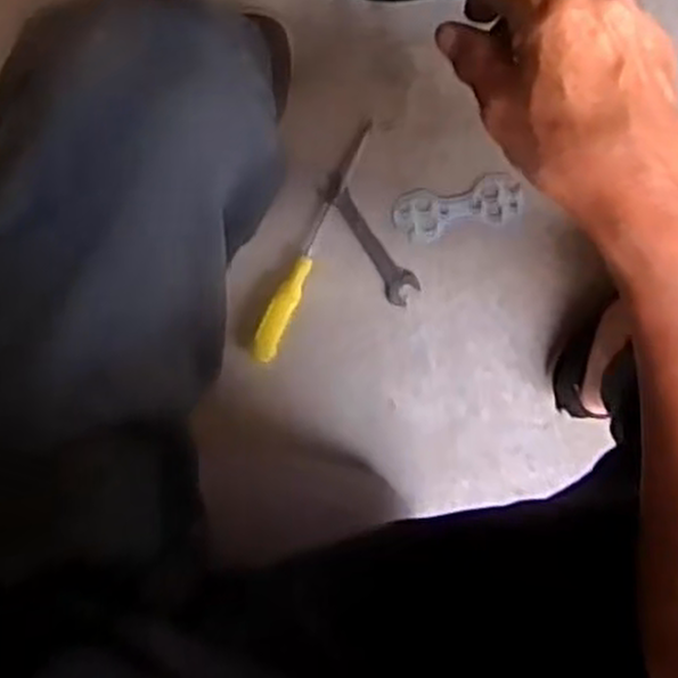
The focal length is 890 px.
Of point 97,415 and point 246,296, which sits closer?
point 97,415

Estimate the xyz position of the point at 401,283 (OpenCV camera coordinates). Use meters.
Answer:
(0.061, -0.056, 0.866)

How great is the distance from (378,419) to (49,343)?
1.727 ft

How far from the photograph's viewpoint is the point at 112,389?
0.424 m

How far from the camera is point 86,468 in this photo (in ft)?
1.400

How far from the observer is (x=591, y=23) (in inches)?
12.98

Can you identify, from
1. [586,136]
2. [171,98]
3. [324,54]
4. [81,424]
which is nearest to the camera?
[586,136]

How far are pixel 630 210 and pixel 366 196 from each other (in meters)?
0.551

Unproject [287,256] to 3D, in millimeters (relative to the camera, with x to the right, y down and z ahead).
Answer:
(-50, -82, 872)

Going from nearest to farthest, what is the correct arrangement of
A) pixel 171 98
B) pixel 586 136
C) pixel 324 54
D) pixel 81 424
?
pixel 586 136, pixel 171 98, pixel 81 424, pixel 324 54

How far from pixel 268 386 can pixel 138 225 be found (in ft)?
1.645

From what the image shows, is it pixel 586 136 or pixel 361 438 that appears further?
pixel 361 438

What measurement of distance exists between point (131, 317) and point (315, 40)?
51.3 cm

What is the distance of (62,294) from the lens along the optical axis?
39.0cm

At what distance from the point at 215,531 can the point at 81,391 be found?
0.211 metres

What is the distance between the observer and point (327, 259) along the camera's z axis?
2.827 feet

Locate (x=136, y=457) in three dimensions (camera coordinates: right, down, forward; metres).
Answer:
(-0.100, 0.057, 0.454)

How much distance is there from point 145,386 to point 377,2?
1.770ft

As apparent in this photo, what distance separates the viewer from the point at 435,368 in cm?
87.6

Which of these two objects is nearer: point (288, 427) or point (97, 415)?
point (97, 415)

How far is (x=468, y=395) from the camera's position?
2.873 ft

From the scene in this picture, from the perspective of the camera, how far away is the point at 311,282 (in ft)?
2.845

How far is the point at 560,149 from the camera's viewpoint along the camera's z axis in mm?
332
